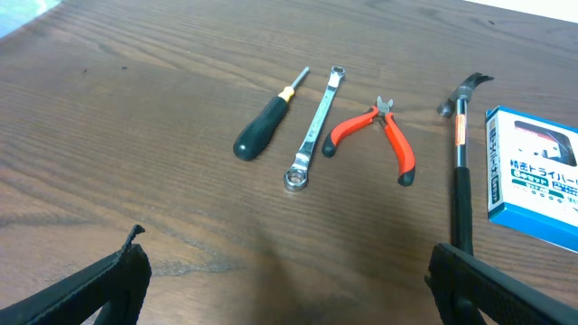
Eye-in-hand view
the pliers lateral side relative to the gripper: Right.
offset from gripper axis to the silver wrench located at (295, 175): Right by 0.7 cm; down by 4.2 cm.
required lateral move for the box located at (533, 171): Right.
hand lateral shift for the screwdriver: Left by 2.8 cm.
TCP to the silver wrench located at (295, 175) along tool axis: 14.7 cm.
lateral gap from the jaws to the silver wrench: Right by 0.7 cm.
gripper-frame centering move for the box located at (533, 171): Right by 21.0 cm; down by 4.0 cm.
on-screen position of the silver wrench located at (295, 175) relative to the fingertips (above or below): Above.
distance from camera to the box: 24.8 cm.
